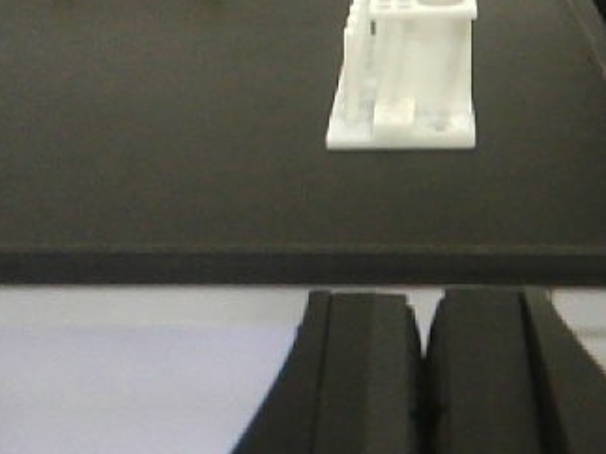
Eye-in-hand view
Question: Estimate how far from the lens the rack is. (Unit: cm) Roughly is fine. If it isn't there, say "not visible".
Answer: 59

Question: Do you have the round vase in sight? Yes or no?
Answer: no

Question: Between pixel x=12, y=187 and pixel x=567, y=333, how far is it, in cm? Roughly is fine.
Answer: 52

